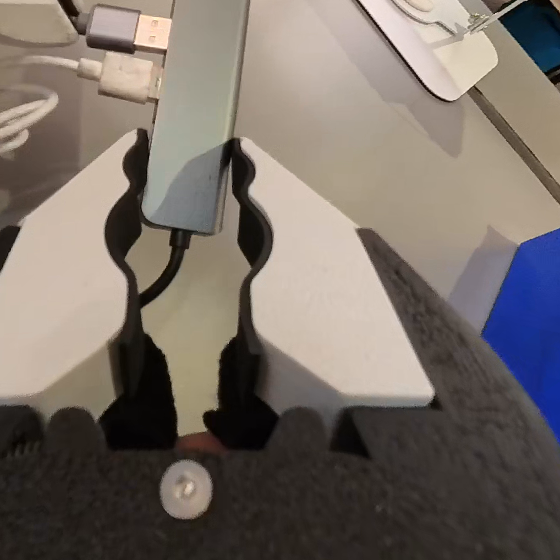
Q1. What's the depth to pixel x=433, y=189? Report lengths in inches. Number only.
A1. 14.1

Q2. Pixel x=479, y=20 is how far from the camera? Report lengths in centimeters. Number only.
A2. 43.1

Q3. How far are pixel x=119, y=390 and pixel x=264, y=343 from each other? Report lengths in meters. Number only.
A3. 0.026

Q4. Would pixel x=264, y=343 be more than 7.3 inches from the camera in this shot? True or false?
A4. false

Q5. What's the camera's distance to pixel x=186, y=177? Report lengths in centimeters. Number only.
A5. 13.5

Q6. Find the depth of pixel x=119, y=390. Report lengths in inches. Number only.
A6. 3.0

